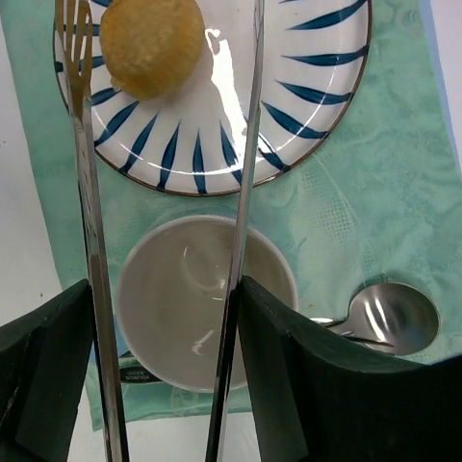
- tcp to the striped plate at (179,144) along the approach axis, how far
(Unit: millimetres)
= 131
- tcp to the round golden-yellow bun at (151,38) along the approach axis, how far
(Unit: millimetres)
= 145
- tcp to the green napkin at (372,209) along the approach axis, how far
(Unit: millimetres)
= 86
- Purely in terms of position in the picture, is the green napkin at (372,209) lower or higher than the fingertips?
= higher
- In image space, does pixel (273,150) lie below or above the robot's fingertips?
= above
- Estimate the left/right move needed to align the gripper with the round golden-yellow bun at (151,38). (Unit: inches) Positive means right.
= -0.4
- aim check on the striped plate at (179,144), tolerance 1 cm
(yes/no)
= no
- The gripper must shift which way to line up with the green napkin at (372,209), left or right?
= right
